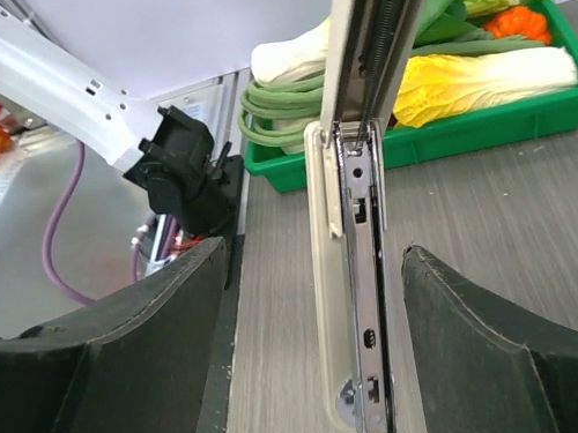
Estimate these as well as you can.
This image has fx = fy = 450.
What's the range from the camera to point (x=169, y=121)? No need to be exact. 456 mm.
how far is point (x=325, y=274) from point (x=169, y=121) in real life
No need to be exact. 323 mm.
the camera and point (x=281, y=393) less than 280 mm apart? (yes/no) No.
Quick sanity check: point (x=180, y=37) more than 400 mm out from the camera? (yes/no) Yes.
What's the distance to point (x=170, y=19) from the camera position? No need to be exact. 681 mm.
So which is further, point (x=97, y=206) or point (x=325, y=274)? Point (x=97, y=206).
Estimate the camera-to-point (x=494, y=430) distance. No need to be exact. 72 mm.
